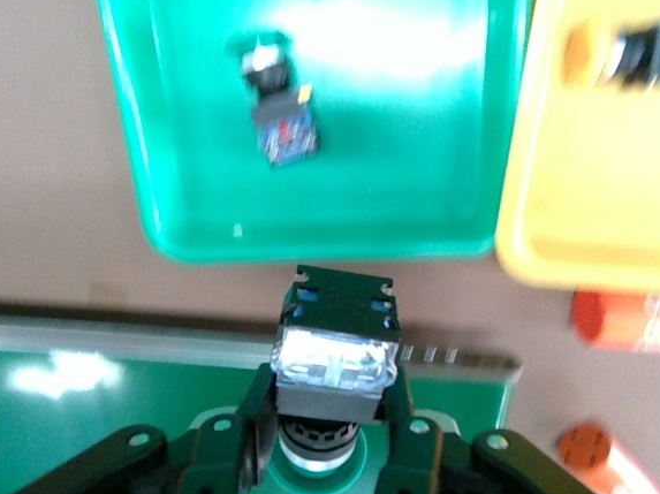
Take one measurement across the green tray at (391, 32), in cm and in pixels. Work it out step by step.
Real span ≈ 24.5 cm
Edges: (120, 107), (515, 107)
Span in pixels = 515 - 120 = 395 px
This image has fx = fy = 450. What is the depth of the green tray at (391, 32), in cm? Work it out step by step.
Distance from the camera = focal length · real span / span in pixels = 450 · 24.5 / 395 = 27.9 cm
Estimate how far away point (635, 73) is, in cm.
26.4
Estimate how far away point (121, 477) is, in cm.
9.8
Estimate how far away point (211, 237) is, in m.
0.316
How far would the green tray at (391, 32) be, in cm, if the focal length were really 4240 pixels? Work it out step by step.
Distance from the camera = focal length · real span / span in pixels = 4240 · 24.5 / 395 = 263.0 cm
